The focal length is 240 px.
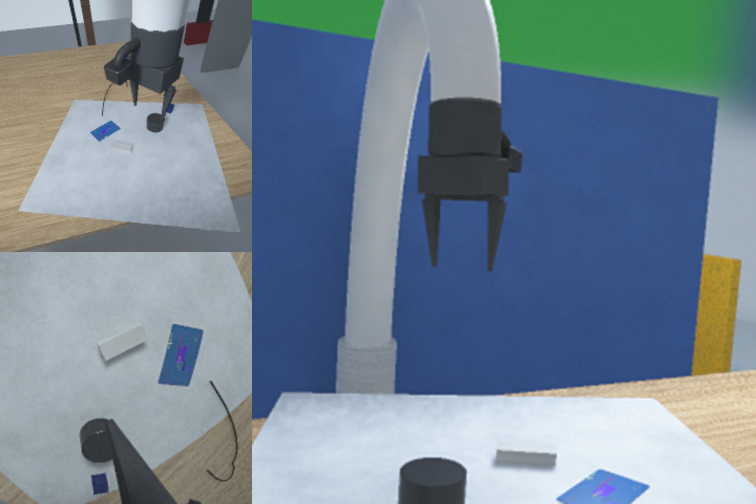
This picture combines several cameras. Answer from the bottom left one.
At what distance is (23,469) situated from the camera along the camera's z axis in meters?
0.338

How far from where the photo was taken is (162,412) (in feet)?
1.174

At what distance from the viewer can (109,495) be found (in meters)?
0.406

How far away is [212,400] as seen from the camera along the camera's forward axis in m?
0.379

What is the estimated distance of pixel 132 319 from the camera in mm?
293

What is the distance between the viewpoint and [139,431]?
36.0cm

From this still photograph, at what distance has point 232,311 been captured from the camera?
13.09 inches

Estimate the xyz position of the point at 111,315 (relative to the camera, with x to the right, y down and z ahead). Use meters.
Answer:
(-0.017, -0.077, 0.284)

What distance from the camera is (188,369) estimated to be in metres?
0.343

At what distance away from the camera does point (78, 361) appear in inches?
11.59
